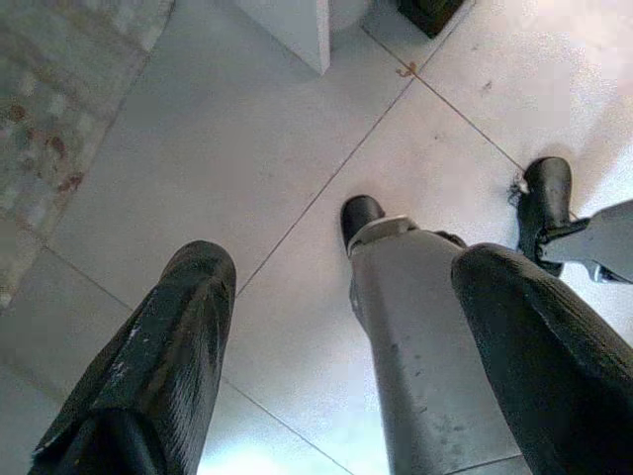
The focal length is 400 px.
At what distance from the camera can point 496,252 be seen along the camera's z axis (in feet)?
0.301

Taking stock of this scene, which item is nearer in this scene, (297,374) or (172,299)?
(172,299)

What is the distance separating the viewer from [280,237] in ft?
2.090

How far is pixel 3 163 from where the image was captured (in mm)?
641

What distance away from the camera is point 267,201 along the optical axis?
0.626 meters

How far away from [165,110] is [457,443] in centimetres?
62.7

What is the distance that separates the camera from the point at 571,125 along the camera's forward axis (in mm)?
594

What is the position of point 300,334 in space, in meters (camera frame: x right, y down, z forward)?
(-0.034, 0.166, 0.666)

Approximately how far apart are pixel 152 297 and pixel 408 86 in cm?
58.5

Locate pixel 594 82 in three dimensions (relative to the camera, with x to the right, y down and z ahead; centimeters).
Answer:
(39.1, -21.6, 57.3)

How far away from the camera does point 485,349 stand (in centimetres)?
9.3

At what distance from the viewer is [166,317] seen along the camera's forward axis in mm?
68

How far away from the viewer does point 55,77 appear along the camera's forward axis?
2.019ft

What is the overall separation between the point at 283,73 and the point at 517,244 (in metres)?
0.439

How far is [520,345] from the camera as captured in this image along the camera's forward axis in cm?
7.6

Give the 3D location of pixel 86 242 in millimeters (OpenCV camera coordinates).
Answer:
(-383, 14, 654)

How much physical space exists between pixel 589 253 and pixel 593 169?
0.214 meters

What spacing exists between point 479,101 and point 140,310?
624 millimetres

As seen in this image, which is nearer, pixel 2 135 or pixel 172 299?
pixel 172 299

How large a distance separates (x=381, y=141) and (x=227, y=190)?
0.247 m
